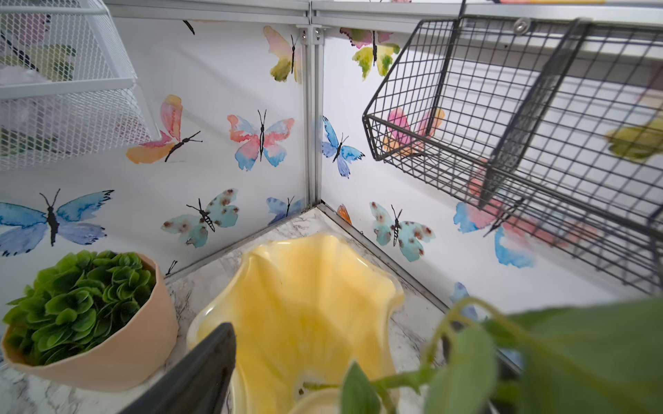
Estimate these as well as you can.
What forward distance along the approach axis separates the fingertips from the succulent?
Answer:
123 millimeters
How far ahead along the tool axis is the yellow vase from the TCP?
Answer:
101 millimeters
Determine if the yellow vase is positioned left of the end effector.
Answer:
Yes
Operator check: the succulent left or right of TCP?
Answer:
Left
